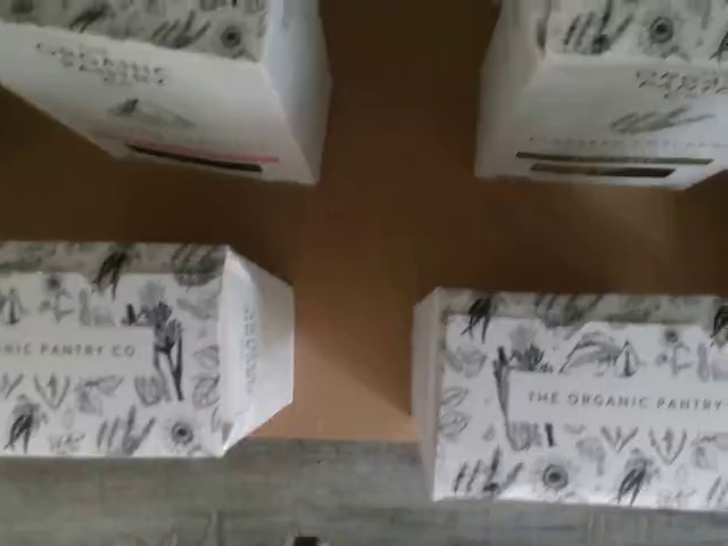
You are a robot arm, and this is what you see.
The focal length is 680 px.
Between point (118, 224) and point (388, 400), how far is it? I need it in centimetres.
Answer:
18.4cm.
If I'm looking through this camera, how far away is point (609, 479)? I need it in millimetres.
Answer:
204mm.
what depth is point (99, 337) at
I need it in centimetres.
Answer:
20.6cm.
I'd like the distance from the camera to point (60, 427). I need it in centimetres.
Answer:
20.7cm.
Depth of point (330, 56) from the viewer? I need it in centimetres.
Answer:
40.2cm.
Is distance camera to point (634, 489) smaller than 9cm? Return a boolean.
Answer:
False
